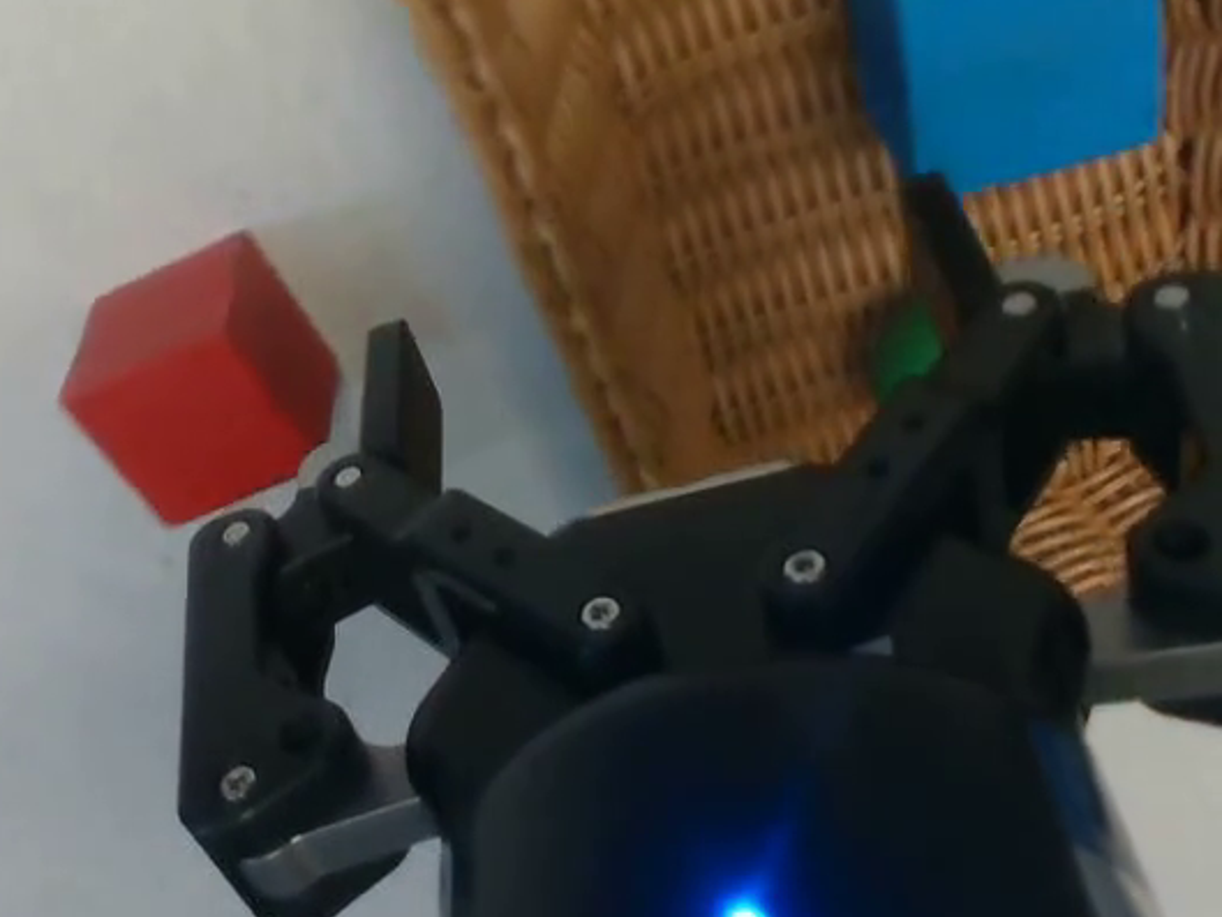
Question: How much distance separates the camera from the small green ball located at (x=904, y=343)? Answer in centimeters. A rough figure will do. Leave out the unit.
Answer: 35

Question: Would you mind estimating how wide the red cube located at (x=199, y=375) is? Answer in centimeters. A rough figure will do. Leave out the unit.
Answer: 7

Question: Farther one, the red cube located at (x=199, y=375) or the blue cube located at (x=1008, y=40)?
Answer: red cube

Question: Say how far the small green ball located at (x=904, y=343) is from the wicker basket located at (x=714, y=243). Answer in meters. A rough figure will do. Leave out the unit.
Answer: 0.05

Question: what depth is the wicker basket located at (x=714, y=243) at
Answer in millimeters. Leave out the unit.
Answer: 362

